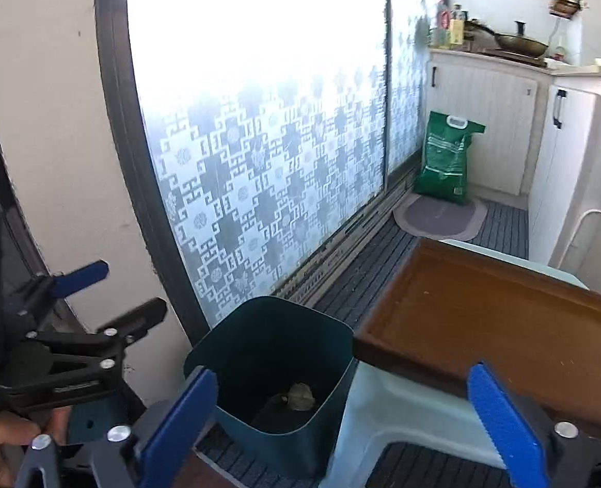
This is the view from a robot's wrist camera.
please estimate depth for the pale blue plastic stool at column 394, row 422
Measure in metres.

I'd say 0.239 m.

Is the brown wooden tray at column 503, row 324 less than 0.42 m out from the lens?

yep

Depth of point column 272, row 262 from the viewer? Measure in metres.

Close to 0.738 m.

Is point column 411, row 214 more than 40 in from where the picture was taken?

yep

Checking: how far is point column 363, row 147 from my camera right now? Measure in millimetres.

I'd estimate 979 mm.

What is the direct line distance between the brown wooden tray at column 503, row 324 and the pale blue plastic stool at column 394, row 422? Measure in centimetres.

~13.8 cm

